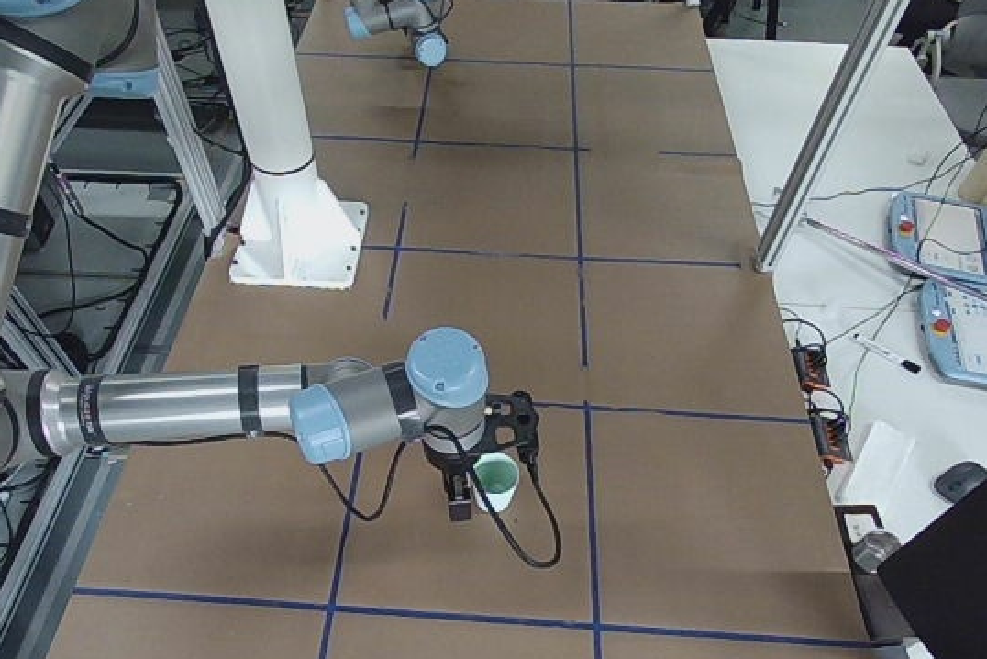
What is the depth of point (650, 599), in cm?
103.3
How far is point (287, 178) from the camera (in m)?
1.284
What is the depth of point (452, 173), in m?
1.638
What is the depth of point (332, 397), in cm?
63.9
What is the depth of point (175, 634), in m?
1.004
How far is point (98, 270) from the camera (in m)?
2.480
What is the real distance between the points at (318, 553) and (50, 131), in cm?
69.1
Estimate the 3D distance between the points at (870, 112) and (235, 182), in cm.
181.1
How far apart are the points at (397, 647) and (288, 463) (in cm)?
37.1
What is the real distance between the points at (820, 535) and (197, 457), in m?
1.049
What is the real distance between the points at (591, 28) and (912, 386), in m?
1.410
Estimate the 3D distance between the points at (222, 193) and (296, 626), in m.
0.898
